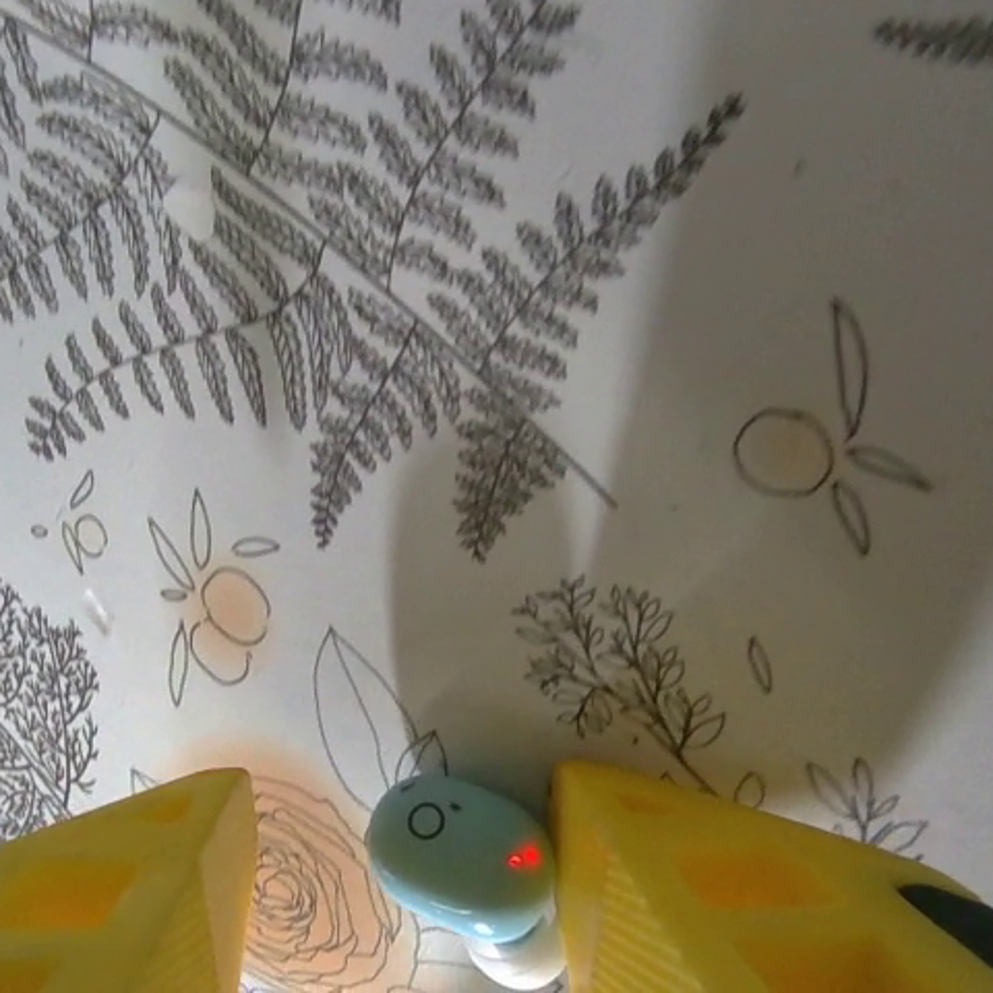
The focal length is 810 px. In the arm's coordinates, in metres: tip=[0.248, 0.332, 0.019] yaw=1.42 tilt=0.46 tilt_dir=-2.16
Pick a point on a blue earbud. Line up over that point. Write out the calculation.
Blue earbud: at (452, 853)
Where the gripper would land: (403, 803)
Gap right in the picture ~ 0.007 m
Gap up in the picture ~ -0.004 m
Picture right, in the arm's axes = (cos(yaw), sin(yaw)) = (cos(1.42), sin(1.42)) = (0.150, 0.989)
Picture up, in the arm's axes = (-sin(yaw), cos(yaw)) = (-0.989, 0.150)
Move = gap right * picture right + gap up * picture up = 0.007 * (0.150, 0.989) + (-0.004) * (-0.989, 0.150) = (0.005, 0.006) m
Target = tip + move = (0.248, 0.332) + (0.005, 0.006) = (0.253, 0.338) m
Length of the move = sqrt(0.005**2 + 0.006**2) = 0.008 m
Lined up before the move (within 0.02 m)? 0.008 < 0.02, so yes
